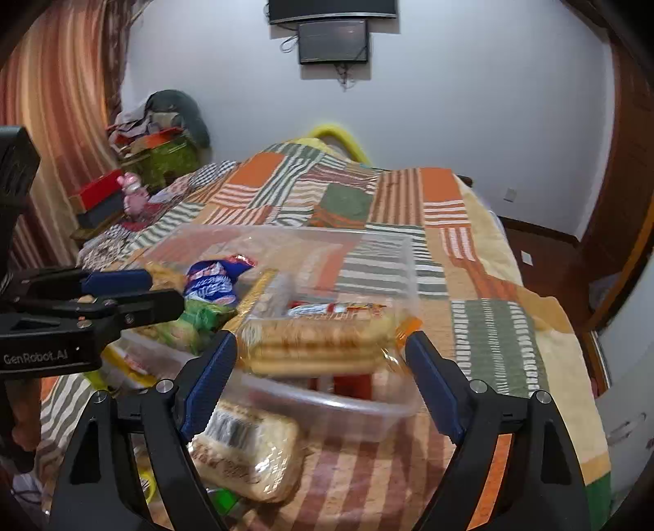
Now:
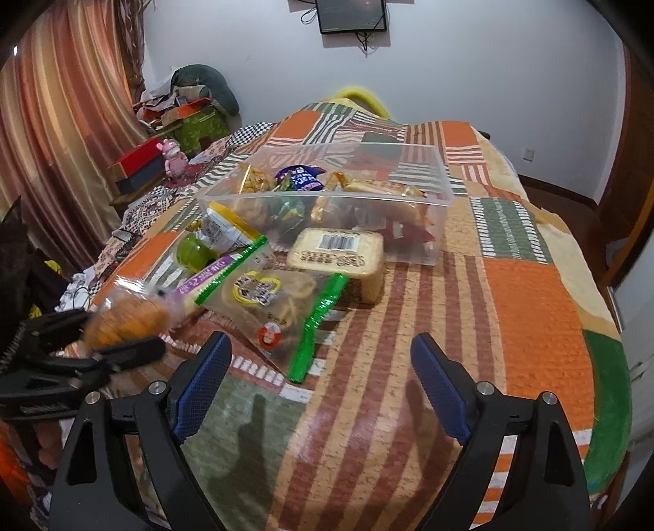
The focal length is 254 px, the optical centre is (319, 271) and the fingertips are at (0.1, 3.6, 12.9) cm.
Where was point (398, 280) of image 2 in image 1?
[323, 468]
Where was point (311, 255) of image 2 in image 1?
[195, 446]
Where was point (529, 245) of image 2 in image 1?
[524, 380]
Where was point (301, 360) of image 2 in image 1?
out of view
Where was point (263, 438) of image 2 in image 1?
out of view
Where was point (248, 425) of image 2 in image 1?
out of view
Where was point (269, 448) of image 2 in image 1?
out of view
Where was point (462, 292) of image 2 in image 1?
[413, 489]
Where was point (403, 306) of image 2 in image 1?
[321, 514]
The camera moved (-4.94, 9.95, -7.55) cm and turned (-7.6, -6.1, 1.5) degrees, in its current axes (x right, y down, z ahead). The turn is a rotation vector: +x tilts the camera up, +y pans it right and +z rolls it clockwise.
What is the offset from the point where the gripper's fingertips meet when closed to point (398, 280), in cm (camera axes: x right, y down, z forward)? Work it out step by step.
Same point in image 1: (323, 468)
Lens distortion: too large to triangulate
Depth ≈ 21.4 cm
Right of the camera ≈ 6.9 cm
Down from the camera ≈ 0.8 cm
Offset = (right, down, depth) − fingertips = (6.9, 0.8, 21.4) − (0.1, 3.6, 12.9) = (6.8, -2.8, 8.5) cm
Would the fingertips close on that exact spot? no
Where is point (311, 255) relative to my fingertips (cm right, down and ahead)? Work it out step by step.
Same point in image 1: (195, 446)
Lens distortion: too large to triangulate
Depth ≈ 19.9 cm
Right of the camera = (x − centre x) × depth ÷ focal length = (311 − 319) × 19.9 ÷ 254 = -0.6 cm
Down from the camera = (y − centre y) × depth ÷ focal length = (255 − 271) × 19.9 ÷ 254 = -1.3 cm
Offset = (right, down, depth) − fingertips = (-0.6, -1.3, 19.9) − (0.1, 3.6, 12.9) = (-0.7, -4.9, 7.0) cm
Would the fingertips close on that exact spot? no
